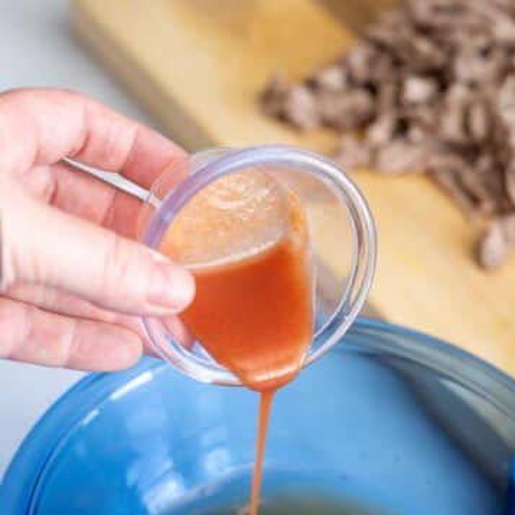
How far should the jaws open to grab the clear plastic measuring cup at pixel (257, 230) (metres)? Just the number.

0.075

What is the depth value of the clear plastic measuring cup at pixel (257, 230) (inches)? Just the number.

23.7

